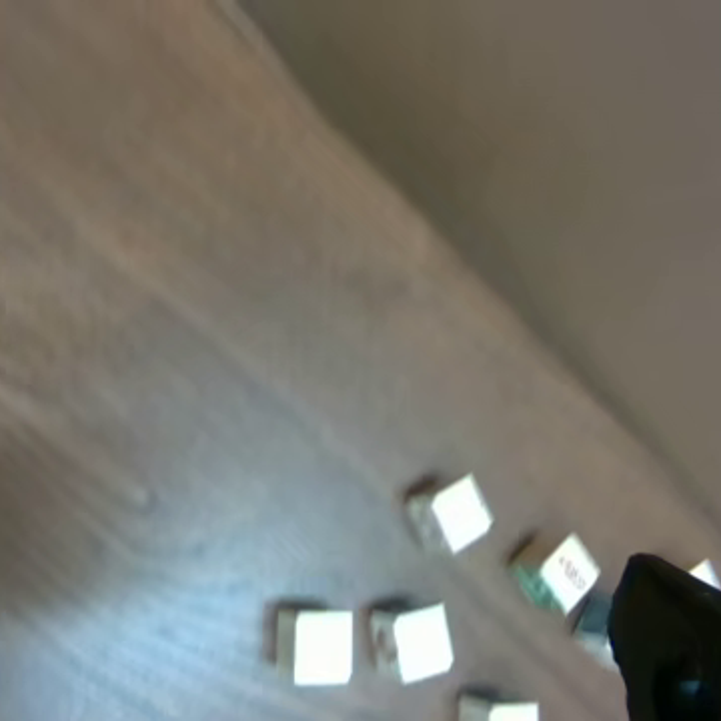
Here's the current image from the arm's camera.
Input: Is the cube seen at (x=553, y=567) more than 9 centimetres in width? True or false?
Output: False.
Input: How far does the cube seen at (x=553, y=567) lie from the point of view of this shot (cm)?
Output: 38.0
